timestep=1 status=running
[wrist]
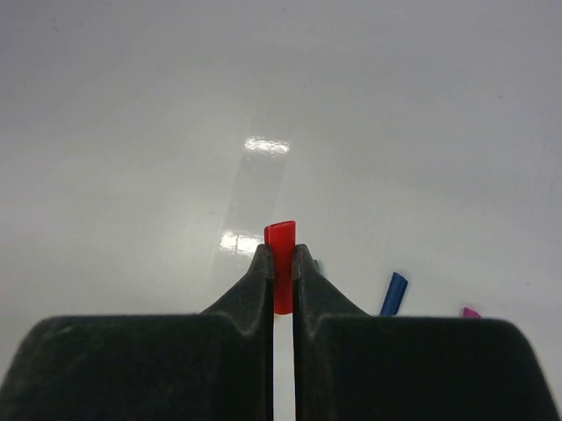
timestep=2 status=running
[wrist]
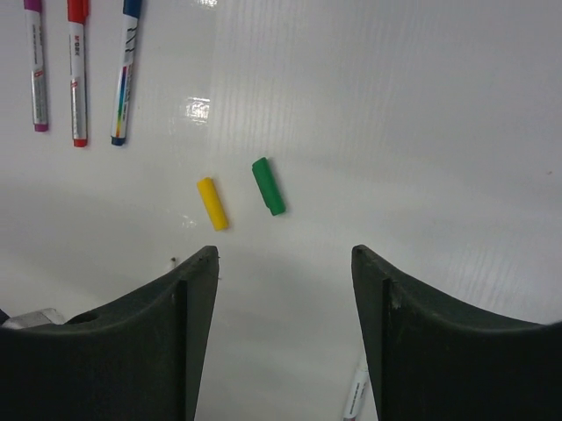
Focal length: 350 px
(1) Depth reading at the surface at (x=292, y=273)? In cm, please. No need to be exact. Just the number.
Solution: 27
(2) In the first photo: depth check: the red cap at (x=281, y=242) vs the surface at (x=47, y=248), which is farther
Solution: surface at (x=47, y=248)
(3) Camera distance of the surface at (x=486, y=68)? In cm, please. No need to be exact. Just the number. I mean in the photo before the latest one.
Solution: 31
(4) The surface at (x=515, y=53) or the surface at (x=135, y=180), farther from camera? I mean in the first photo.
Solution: surface at (x=135, y=180)
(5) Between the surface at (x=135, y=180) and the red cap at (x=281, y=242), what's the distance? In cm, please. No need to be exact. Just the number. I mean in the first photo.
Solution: 30
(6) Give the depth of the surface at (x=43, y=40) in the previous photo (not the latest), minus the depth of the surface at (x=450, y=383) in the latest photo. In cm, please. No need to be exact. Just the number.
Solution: 38
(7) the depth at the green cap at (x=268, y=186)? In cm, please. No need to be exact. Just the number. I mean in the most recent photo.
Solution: 25
